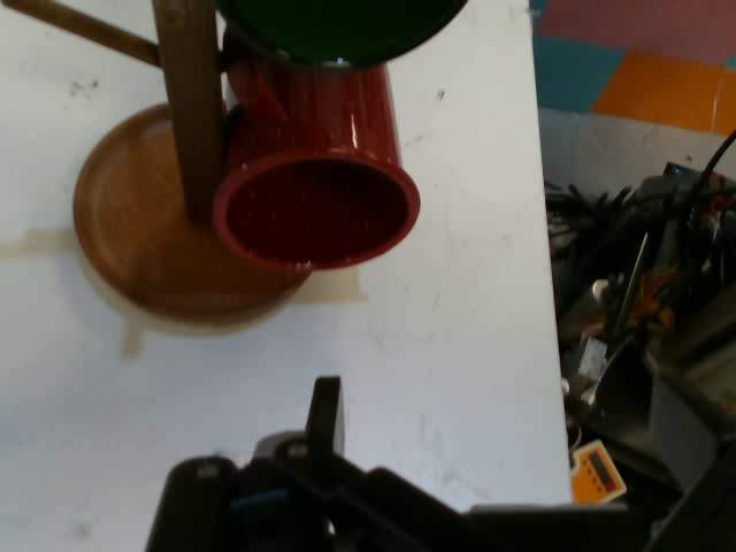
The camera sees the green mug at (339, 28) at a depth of two hundred thirty-eight millimetres.
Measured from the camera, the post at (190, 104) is three hundred five millimetres away.
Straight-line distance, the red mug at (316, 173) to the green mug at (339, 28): one hundred sixty-eight millimetres.
